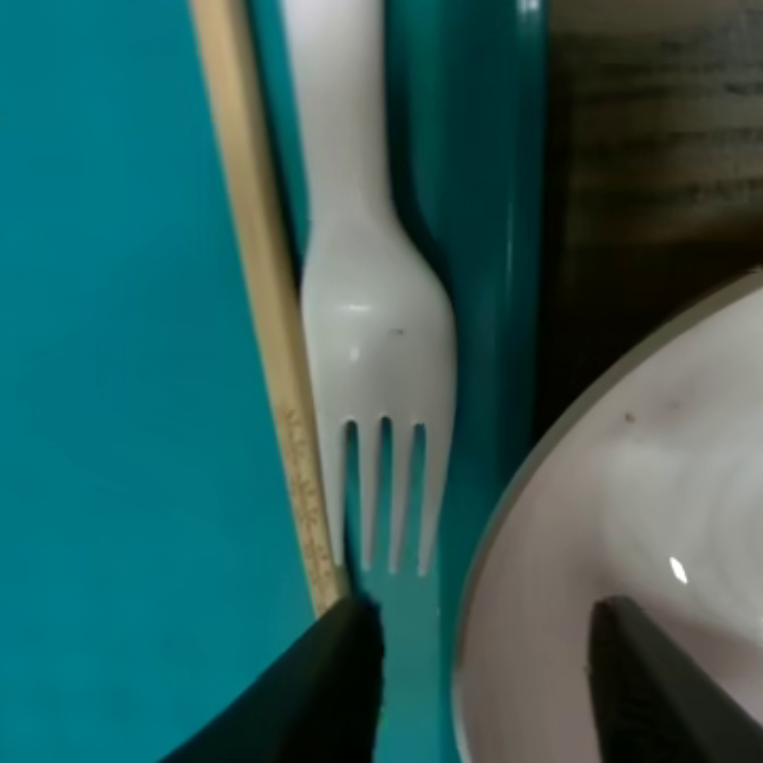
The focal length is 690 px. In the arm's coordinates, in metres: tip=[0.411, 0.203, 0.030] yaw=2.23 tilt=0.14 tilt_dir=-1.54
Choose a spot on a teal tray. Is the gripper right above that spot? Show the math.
Teal tray: at (58, 592)
Going straight down, the gripper lands at: (494, 564)
Offset right in the picture: about -0.094 m
Offset up in the picture: about -0.026 m
Picture right, in the arm's axes = (cos(yaw), sin(yaw)) = (cos(2.23), sin(2.23)) = (-0.612, 0.790)
Picture up, in the arm's axes = (-sin(yaw), cos(yaw)) = (-0.790, -0.612)
Move = offset right * picture right + offset up * picture up = -0.094 * (-0.612, 0.790) + (-0.026) * (-0.790, -0.612) = (0.078, -0.058) m
New position = tip + move = (0.411, 0.203) + (0.078, -0.058) = (0.489, 0.145) m
Distance to move = sqrt(0.078^2 + (-0.058)^2) = 0.097 m
Lined up (within 0.02 m)? 0.097 >= 0.02, so no
